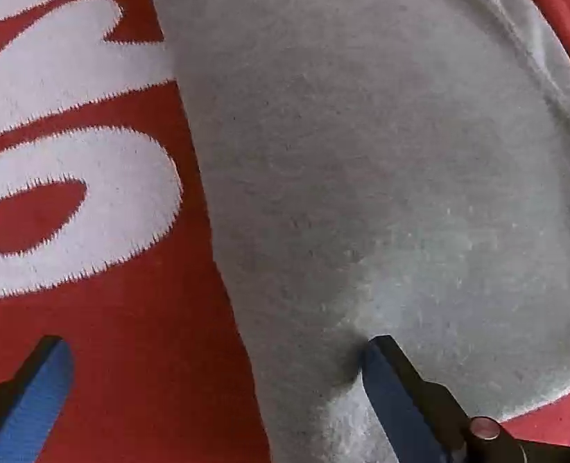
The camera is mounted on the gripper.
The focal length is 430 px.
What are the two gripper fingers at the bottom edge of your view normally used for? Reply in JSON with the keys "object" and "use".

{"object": "gripper fingers", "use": "grasping and holding things"}

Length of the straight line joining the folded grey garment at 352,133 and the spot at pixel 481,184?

0.063 m.

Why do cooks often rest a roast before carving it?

So it keeps more of its juices.

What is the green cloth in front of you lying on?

The cloth is grey, not green, and it's lying on a red surface with white shapes on it.

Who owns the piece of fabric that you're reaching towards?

Can't tell from the photo.

